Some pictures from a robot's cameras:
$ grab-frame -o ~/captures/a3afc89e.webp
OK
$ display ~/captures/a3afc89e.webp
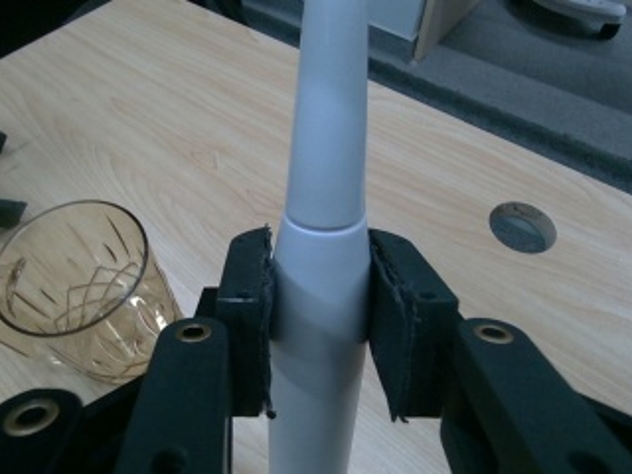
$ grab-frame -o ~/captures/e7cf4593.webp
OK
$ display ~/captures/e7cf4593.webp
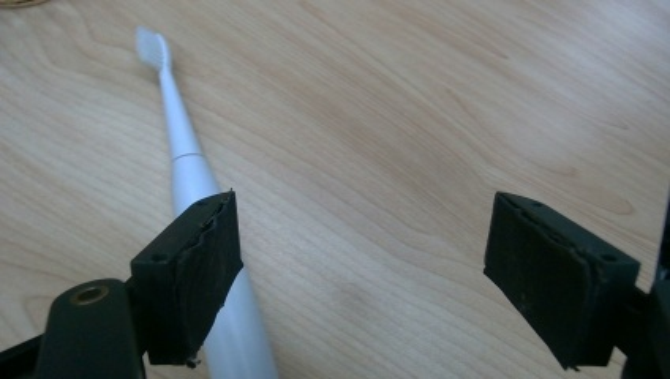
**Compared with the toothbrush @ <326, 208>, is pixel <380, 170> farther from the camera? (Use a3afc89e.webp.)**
Yes

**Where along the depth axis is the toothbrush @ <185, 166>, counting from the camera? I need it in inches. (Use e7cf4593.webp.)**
6.3 in

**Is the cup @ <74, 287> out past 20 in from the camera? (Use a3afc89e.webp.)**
No

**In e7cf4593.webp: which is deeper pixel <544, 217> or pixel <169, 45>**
Pixel <169, 45>

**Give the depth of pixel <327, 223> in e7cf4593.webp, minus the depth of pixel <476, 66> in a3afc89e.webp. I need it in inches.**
-47.2 in

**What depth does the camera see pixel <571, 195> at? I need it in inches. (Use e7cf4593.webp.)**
8.4 in

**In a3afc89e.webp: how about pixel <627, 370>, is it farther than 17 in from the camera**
No

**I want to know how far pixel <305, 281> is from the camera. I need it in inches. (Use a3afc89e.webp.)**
3.4 in

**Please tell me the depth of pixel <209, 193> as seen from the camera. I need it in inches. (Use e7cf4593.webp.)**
6.2 in

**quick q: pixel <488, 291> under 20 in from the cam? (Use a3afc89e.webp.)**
Yes

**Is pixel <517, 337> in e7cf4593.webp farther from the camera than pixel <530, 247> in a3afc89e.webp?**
No

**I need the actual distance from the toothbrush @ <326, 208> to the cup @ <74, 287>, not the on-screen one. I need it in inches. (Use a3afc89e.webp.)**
9.3 in

